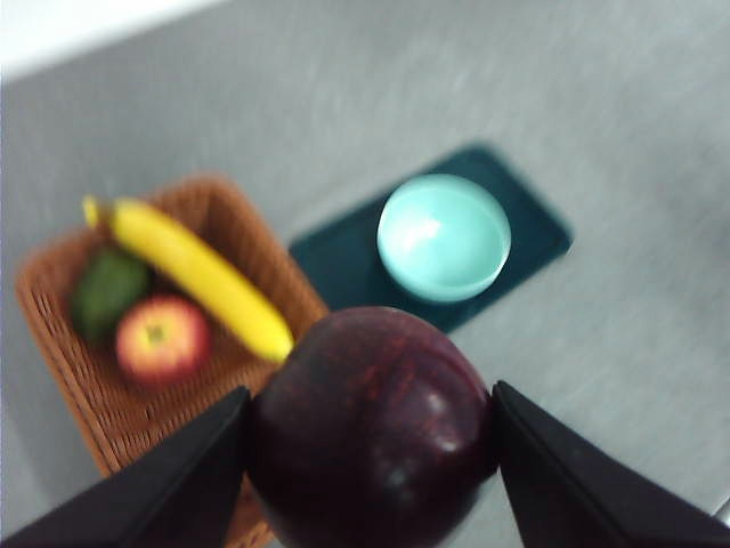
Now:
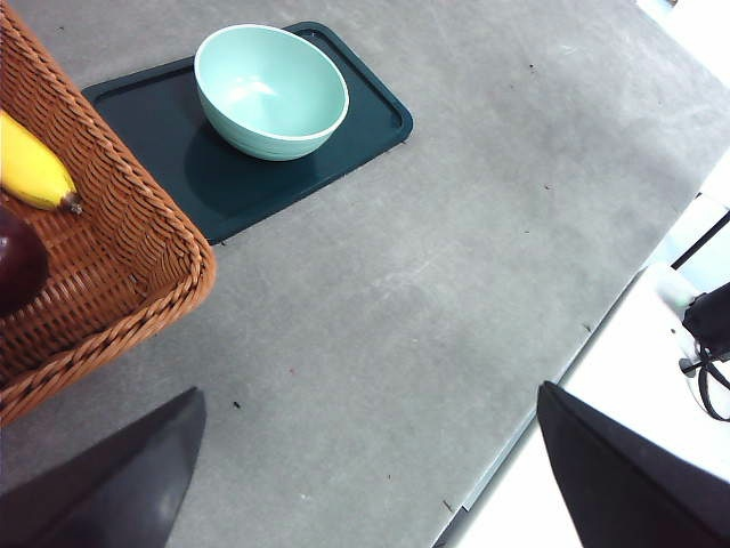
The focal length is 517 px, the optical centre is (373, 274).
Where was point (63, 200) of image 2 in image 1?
[287, 357]
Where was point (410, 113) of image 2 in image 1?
[570, 225]
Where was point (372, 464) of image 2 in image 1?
out of view
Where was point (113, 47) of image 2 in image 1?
[315, 194]
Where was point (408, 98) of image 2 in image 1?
[570, 207]
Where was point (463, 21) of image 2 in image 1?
[632, 107]
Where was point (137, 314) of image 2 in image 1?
hidden
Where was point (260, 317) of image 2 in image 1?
hidden
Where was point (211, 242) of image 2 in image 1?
hidden
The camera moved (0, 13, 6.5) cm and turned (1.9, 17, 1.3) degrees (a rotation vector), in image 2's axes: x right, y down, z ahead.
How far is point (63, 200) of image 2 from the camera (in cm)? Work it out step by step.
Match in image 1: (287, 357)
Lens distortion: small
Without the rotation = (287, 357) rotated by (-1.9, -17, -1.3) degrees = (117, 388)
Shift in y = 388 - 200 = 188 px
Pixels from centre = 388 - 274 = 114 px
Depth = (focal length * move down - pixels from centre * move ahead) / shift = (517 * 13 - 114 * 6.5) / 188 = (6721 - 741) / 188 = 5980 / 188 = 31.8 cm
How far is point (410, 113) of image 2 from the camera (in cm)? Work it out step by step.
Match in image 1: (570, 225)
Lens distortion: small
Without the rotation = (570, 225) rotated by (-1.9, -17, -1.3) degrees = (407, 242)
Shift in y = 242 - 113 = 129 px
Pixels from centre = 242 - 274 = -32 px
Depth = (focal length * move down - pixels from centre * move ahead) / shift = (517 * 13 - (-32) * 6.5) / 129 = (6721 - (-208)) / 129 = 6929 / 129 = 53.7 cm
